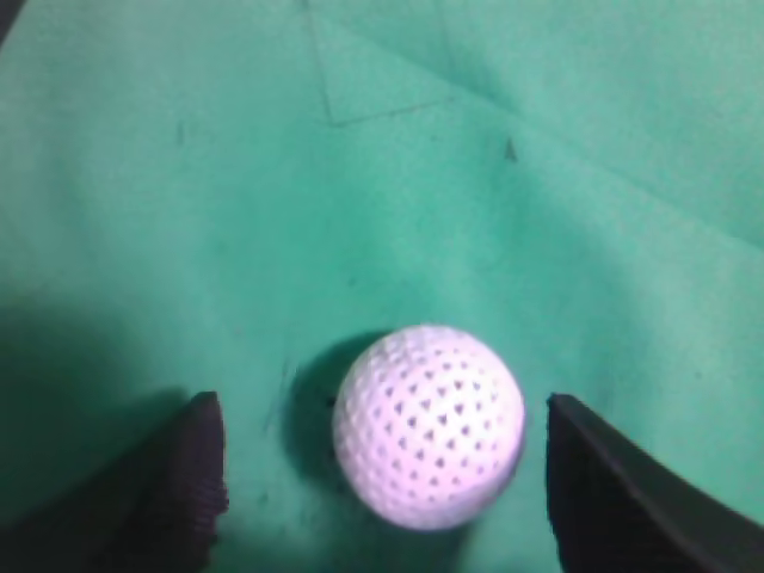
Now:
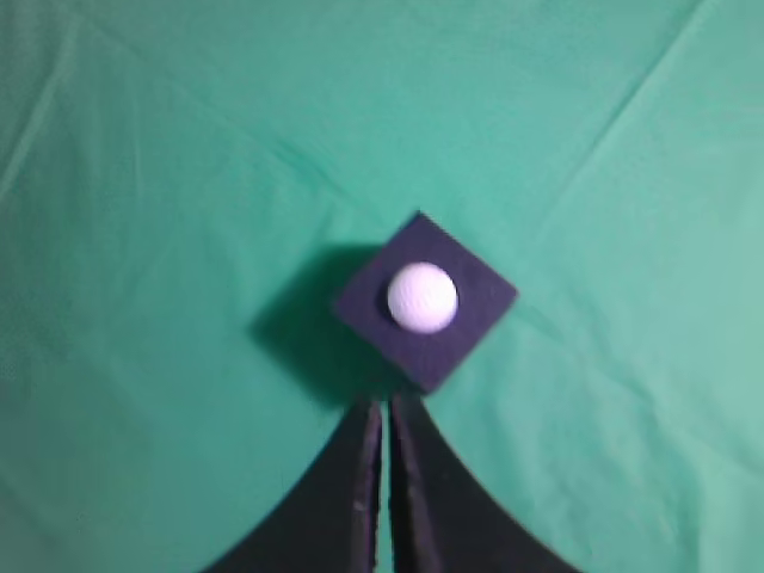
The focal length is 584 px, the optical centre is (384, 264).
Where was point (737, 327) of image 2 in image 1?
out of view
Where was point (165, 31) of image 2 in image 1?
out of view
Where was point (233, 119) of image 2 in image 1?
out of view
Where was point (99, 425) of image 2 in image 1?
out of view
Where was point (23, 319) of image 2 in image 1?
out of view
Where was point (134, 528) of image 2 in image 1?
out of view
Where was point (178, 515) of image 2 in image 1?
out of view
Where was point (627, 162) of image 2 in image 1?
out of view
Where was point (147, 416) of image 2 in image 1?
out of view
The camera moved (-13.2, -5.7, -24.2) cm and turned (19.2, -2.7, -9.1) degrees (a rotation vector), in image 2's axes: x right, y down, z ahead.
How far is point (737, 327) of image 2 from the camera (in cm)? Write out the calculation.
In image 1: out of view, so can't triangulate
Estimated depth ~ 43.4 cm
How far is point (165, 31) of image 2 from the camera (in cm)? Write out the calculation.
In image 1: out of view, so can't triangulate
Estimated depth ~ 53.3 cm
